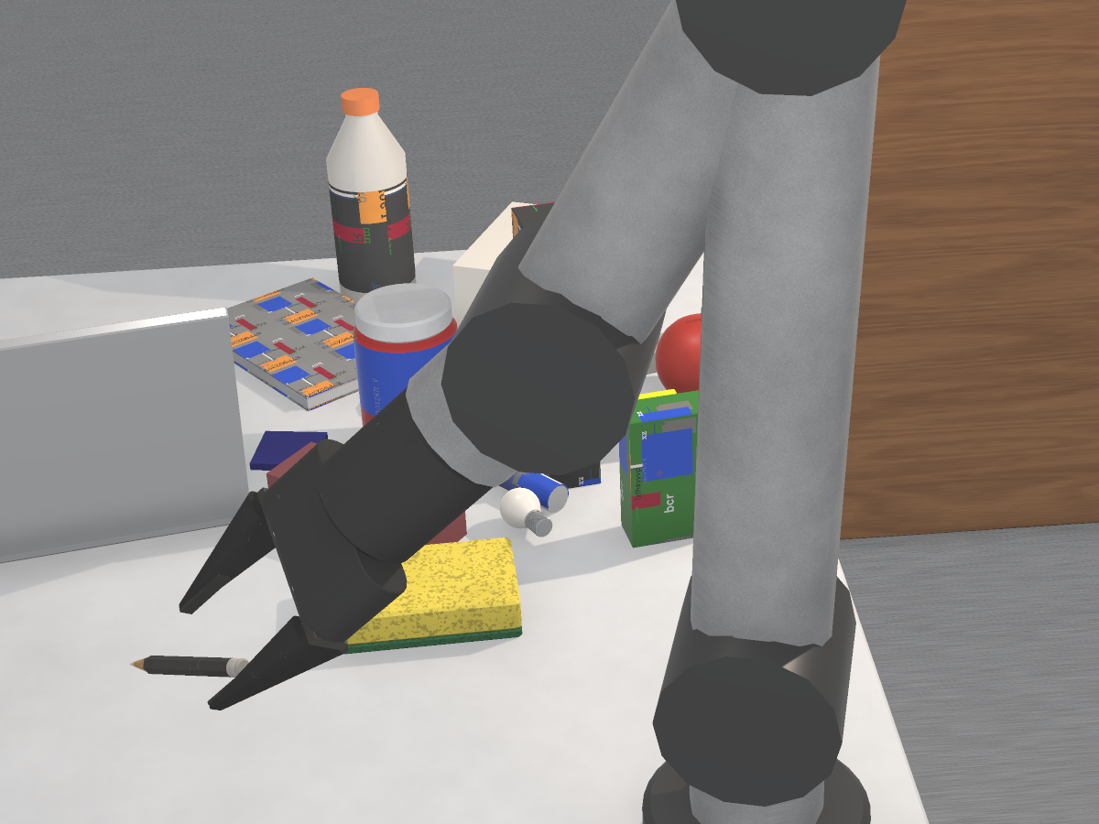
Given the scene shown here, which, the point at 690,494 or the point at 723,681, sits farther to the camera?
the point at 690,494

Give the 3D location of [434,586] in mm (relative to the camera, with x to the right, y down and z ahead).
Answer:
(-71, 108, 1160)

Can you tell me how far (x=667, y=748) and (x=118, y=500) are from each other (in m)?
0.49

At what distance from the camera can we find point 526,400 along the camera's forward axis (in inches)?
33.49

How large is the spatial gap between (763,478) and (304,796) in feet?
1.18

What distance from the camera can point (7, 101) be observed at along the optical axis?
179.01 inches

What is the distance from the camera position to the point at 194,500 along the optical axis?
49.30 inches

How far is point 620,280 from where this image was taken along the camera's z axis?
819 mm

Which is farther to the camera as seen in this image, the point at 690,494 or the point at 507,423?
the point at 690,494

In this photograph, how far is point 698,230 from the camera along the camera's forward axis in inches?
31.69

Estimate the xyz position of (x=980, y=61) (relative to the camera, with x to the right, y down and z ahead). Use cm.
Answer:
(54.6, -44.4, 238.2)

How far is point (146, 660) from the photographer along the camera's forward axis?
3.336 feet

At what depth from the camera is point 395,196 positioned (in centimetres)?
152.6

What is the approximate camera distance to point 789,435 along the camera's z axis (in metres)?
0.82

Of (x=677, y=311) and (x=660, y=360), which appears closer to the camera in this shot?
(x=660, y=360)

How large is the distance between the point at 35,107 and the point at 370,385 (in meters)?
3.45

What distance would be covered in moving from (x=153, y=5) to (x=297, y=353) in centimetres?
395.9
